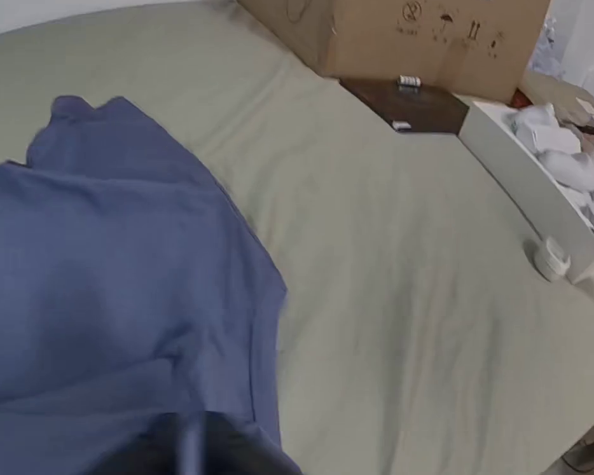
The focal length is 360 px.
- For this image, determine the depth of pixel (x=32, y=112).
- 38.9 cm
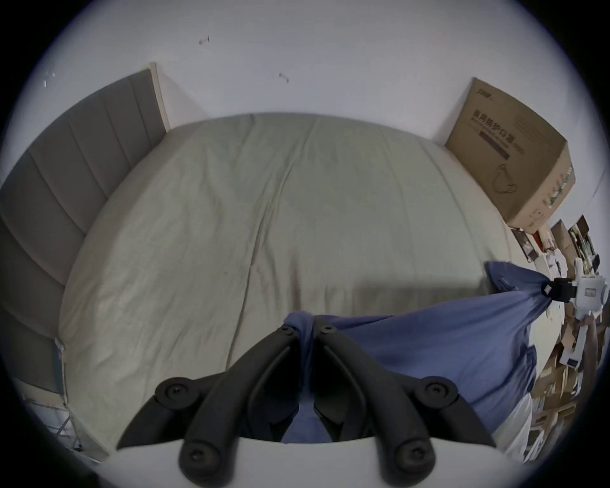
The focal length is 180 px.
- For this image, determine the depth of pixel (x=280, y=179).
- 37.0 cm
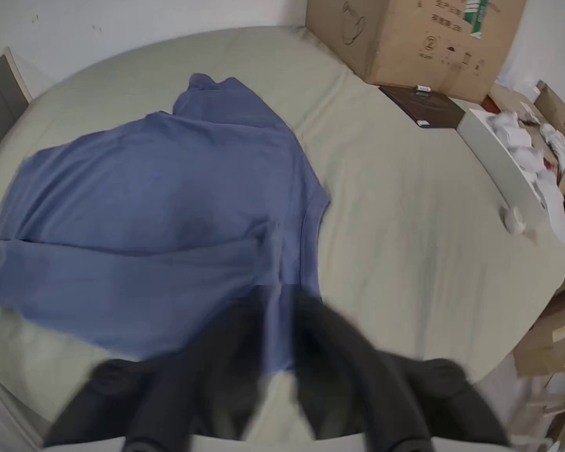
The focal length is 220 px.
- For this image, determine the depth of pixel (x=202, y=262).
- 21.2 cm
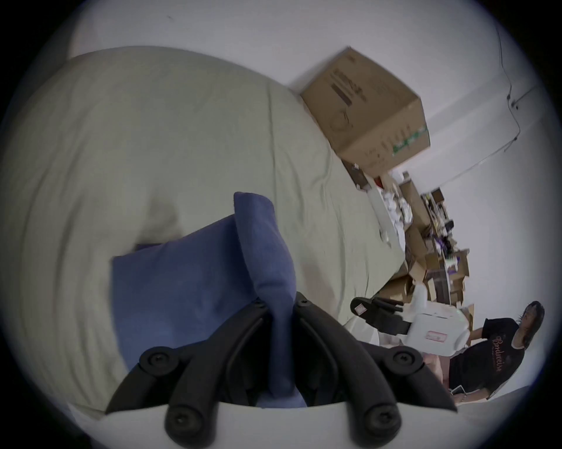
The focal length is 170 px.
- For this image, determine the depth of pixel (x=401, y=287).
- 97.8 cm
